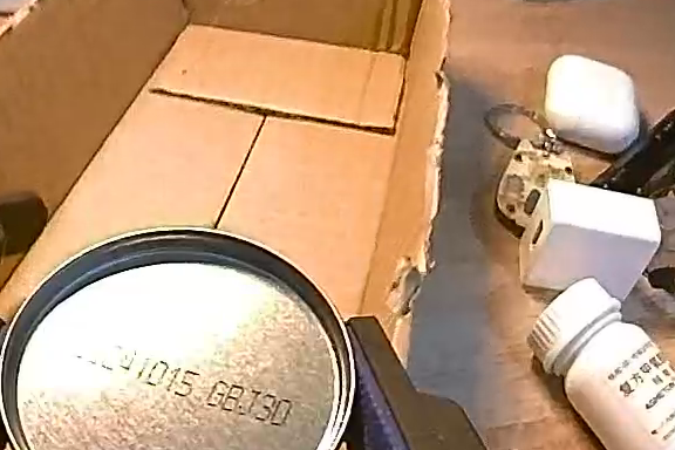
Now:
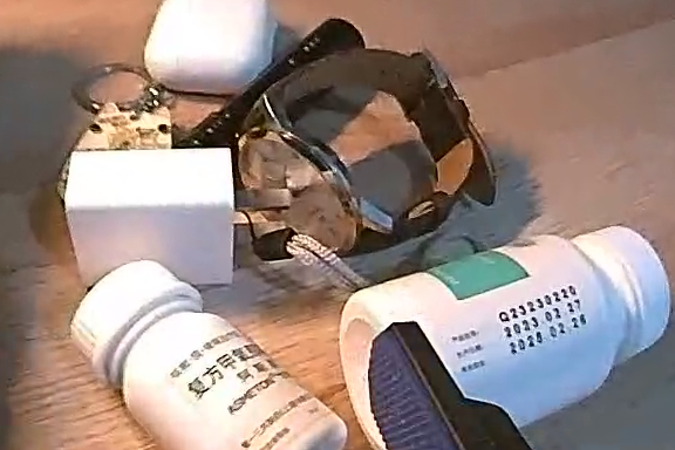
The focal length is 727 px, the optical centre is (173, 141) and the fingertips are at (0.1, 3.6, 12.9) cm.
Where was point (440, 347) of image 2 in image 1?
out of view
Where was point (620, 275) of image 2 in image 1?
out of view
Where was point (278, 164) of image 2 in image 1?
[674, 218]
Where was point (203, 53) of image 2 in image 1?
[593, 115]
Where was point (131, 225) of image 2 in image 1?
[571, 244]
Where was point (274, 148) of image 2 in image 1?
out of view
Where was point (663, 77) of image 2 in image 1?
out of view
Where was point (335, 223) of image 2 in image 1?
out of view
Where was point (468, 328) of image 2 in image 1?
out of view
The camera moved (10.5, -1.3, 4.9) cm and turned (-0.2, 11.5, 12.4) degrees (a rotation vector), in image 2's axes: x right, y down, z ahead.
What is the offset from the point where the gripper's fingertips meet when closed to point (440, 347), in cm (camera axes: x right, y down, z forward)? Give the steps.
Match in image 1: out of view, so can't triangulate
Depth by eye ≈ 13.1 cm
Right of the camera ≈ 5.2 cm
Down from the camera ≈ 4.0 cm
Offset = (right, down, depth) − fingertips = (5.2, 4.0, 13.1) − (0.1, 3.6, 12.9) = (5.1, 0.4, 0.2) cm
Between the fingers? no
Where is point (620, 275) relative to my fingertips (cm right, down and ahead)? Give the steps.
Match in image 1: out of view, so can't triangulate
Depth by eye ≈ 14.1 cm
Right of the camera ≈ 10.2 cm
Down from the camera ≈ 3.1 cm
Offset = (right, down, depth) − fingertips = (10.2, 3.1, 14.1) − (0.1, 3.6, 12.9) = (10.1, -0.5, 1.2) cm
Between the fingers? no
